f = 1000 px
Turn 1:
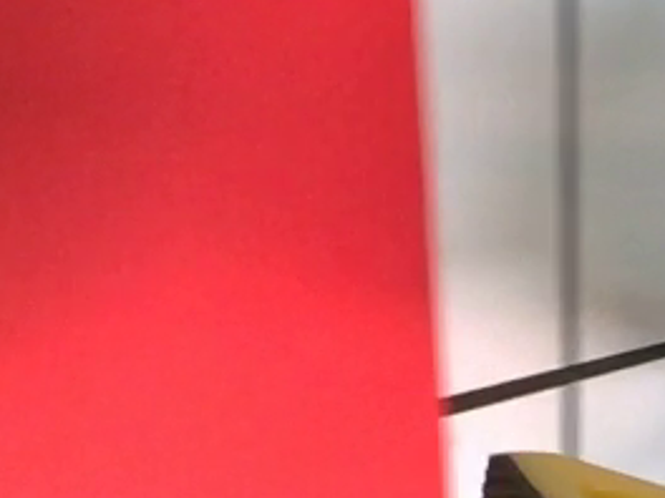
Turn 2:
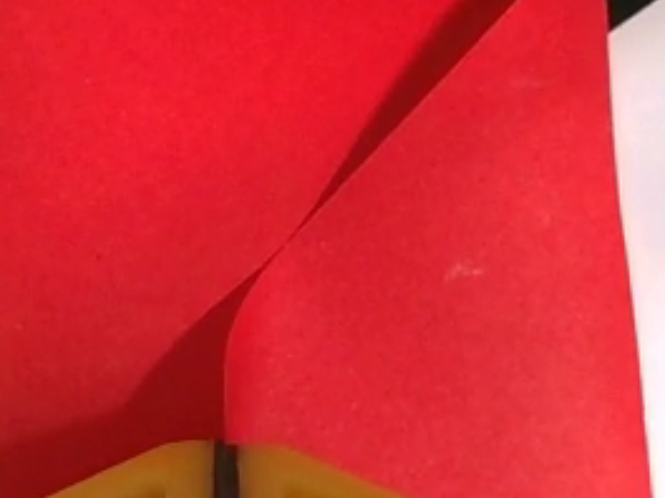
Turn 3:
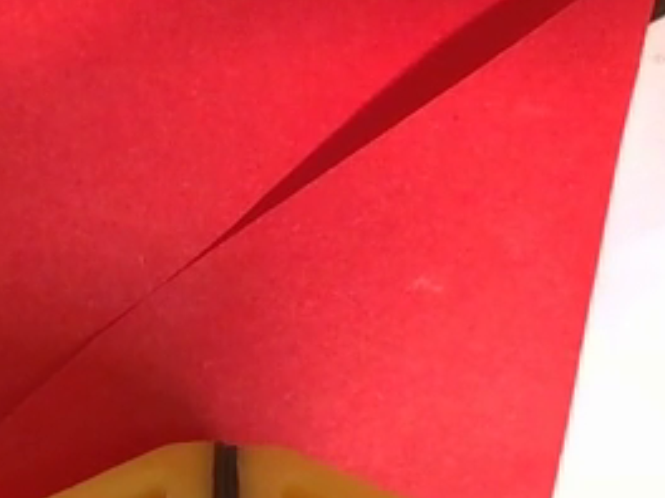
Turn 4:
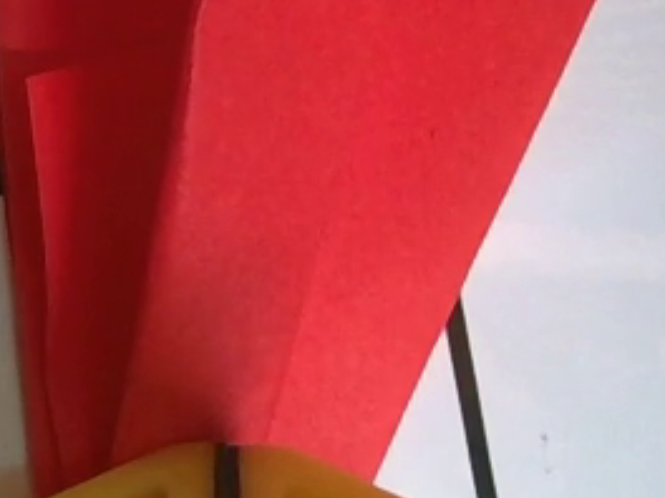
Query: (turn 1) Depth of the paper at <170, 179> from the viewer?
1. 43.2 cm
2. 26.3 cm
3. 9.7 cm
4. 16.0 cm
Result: 4. 16.0 cm
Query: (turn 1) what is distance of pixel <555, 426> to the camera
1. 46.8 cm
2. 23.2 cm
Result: 2. 23.2 cm
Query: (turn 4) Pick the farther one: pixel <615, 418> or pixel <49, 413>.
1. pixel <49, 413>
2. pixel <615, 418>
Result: 2. pixel <615, 418>
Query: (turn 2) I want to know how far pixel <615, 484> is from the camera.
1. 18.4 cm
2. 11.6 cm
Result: 2. 11.6 cm
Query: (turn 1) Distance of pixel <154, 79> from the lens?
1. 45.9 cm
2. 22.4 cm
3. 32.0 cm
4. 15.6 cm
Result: 4. 15.6 cm
